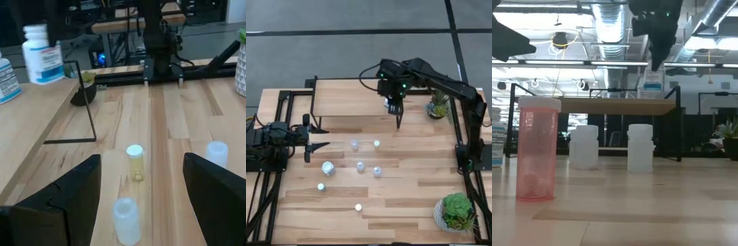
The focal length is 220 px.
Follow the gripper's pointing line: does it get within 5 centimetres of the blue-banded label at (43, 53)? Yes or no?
No

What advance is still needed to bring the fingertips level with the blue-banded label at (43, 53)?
25 centimetres

